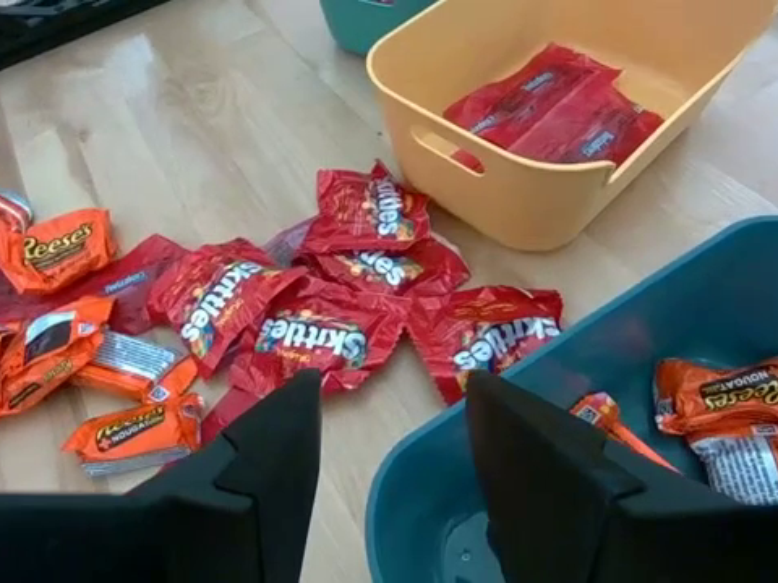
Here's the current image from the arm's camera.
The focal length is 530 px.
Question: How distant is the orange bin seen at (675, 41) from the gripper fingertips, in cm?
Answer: About 34.4 centimetres

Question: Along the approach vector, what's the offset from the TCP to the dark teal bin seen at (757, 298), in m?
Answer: About 0.104 metres

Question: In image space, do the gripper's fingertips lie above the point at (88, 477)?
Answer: Yes

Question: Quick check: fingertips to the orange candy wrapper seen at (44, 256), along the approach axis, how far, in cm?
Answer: About 21.0 centimetres

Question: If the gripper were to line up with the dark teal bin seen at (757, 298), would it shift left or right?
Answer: Right

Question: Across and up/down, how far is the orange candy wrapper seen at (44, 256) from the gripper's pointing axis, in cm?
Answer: Left 19.5 centimetres, then down 3.5 centimetres

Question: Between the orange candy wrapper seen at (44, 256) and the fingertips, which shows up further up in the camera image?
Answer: The orange candy wrapper seen at (44, 256)

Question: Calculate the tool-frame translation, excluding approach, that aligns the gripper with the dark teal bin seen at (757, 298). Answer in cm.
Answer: Right 15.7 centimetres, then down 2.1 centimetres

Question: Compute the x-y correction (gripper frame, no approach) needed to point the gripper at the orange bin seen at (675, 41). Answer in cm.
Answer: Right 19.5 centimetres, then up 9.0 centimetres

